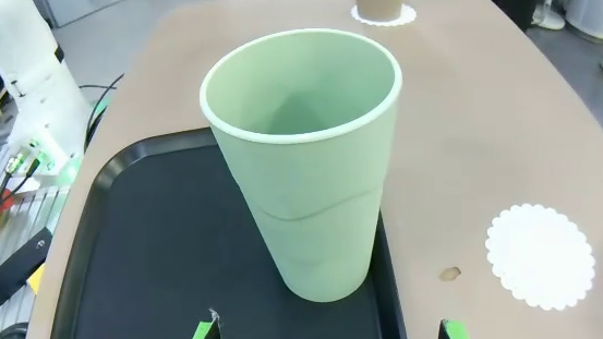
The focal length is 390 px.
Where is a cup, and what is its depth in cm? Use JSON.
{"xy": [305, 158], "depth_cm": 14.1}
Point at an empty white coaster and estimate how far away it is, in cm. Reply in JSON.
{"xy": [540, 256], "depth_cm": 27.9}
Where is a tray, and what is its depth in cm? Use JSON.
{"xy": [127, 311], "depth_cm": 27.2}
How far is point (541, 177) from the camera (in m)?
0.33
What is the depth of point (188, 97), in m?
0.43
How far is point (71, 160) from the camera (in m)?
0.57
